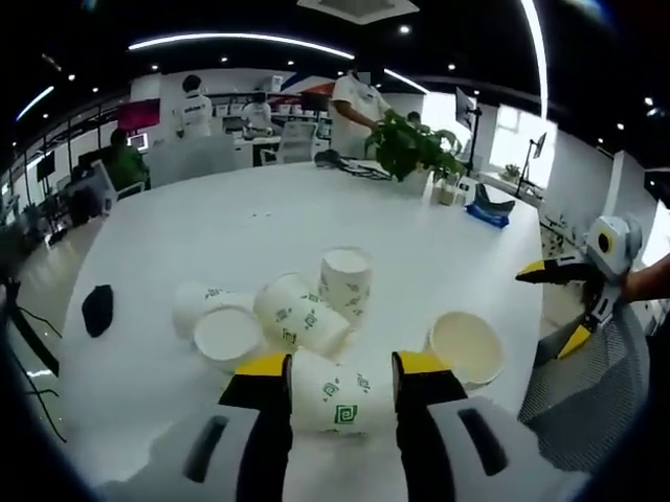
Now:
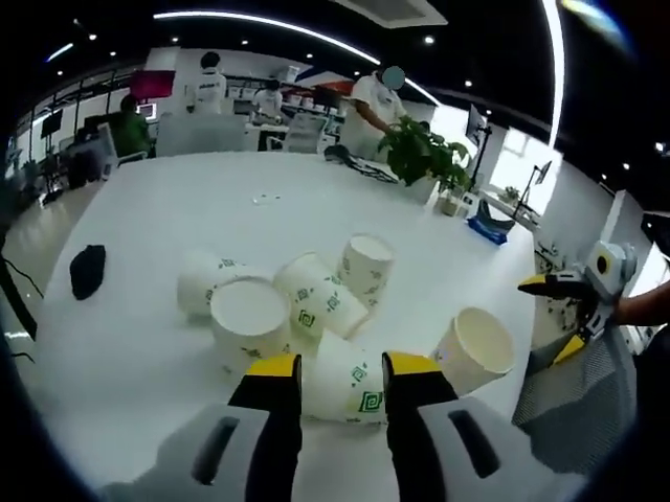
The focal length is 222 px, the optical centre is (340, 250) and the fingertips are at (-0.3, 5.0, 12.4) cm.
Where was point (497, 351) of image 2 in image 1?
[482, 358]
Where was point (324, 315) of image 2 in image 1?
[302, 333]
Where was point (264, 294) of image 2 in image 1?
[239, 321]
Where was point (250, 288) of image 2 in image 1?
[227, 316]
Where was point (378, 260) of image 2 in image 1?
[353, 273]
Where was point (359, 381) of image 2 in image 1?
[331, 396]
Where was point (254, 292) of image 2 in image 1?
[231, 319]
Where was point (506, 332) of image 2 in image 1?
[494, 335]
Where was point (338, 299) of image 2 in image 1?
[315, 316]
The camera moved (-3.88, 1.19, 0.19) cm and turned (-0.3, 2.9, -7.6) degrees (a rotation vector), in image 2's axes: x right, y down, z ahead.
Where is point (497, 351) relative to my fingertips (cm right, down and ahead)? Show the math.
In image 1: (482, 358)
Lens distortion: too large to triangulate
Depth by eye ≈ 15.1 cm
Right of the camera ≈ 14.6 cm
Down from the camera ≈ 9.4 cm
Offset = (right, down, depth) - fingertips = (14.6, 9.4, 15.1) - (-0.3, 5.0, 12.4) = (14.9, 4.4, 2.7) cm
Between the fingers? no
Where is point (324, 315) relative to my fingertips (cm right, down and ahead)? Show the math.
In image 1: (302, 333)
Lens distortion: small
Without the rotation = (302, 333) rotated by (0.3, -2.9, 7.6) degrees = (280, 326)
Parallax in x = 280 - 324 = -44 px
Pixels from centre = 280 - 340 = -60 px
Depth = (focal length · move right - pixels from centre · move ahead) / parallax = (222 · (-3.88) - (-60) · 0.19) / (-44) = (-861.36 - (-11.4)) / (-44) = -849.96 / (-44) = 19.3 cm
Right of the camera = (x - centre x) · depth / focal length = (324 - 340) · 19.3 / 222 = -1.4 cm
Down from the camera = (y - centre y) · depth / focal length = (315 - 250) · 19.3 / 222 = 5.7 cm
Offset = (right, down, depth) - fingertips = (-1.4, 5.7, 19.3) - (-0.3, 5.0, 12.4) = (-1.1, 0.7, 6.9) cm
Between the fingers? no
